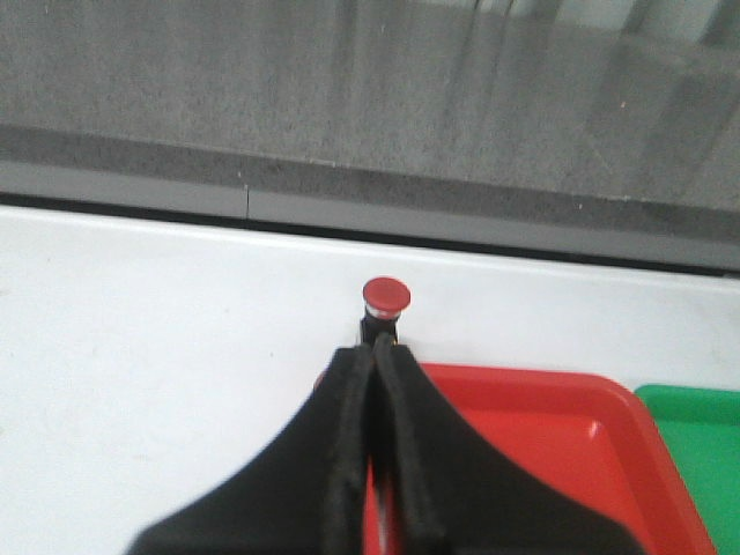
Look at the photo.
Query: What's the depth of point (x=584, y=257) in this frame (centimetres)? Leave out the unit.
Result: 64.7
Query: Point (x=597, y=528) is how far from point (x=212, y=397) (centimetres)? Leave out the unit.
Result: 41.3
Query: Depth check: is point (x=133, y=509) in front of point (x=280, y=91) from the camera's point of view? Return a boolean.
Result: true
